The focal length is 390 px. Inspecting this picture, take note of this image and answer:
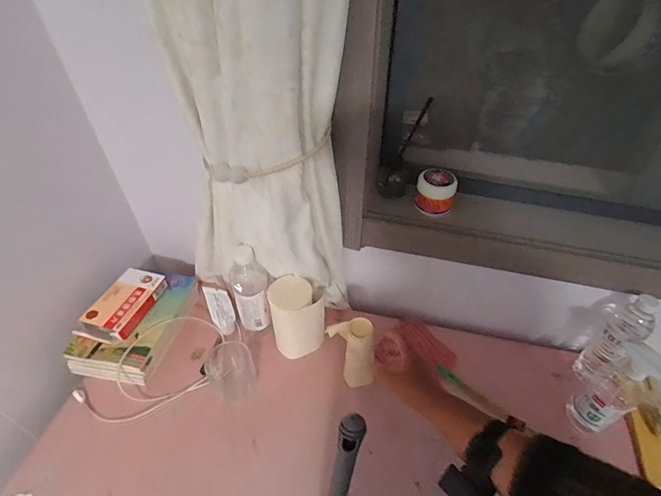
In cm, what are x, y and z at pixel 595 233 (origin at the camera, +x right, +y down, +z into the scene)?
(51.3, -2.9, 70.7)

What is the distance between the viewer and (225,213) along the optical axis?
0.631 metres

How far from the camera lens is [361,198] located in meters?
0.654

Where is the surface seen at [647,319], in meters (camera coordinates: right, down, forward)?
(0.532, 0.120, 0.605)

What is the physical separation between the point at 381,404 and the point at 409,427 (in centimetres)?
6.0

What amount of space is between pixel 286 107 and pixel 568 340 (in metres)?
0.739

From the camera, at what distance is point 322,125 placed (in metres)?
0.523

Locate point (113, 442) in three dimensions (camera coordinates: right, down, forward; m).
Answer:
(-0.343, 0.310, 0.660)

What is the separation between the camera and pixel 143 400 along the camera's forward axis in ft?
2.321

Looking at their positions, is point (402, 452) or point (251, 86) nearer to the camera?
point (251, 86)

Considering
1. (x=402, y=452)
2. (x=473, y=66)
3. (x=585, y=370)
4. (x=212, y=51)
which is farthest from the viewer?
(x=473, y=66)

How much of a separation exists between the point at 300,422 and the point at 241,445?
0.098 metres

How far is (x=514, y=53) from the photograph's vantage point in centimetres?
126.0

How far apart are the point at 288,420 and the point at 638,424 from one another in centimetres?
60.8

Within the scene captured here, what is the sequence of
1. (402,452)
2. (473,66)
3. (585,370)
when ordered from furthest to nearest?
(473,66), (585,370), (402,452)

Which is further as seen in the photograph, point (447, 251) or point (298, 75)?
point (447, 251)

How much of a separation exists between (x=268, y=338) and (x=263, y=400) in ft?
0.417

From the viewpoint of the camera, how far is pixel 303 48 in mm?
434

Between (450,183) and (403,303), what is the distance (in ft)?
1.037

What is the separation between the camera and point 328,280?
0.739 m

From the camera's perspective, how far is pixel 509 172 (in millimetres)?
888

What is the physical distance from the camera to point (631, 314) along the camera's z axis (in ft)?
2.101
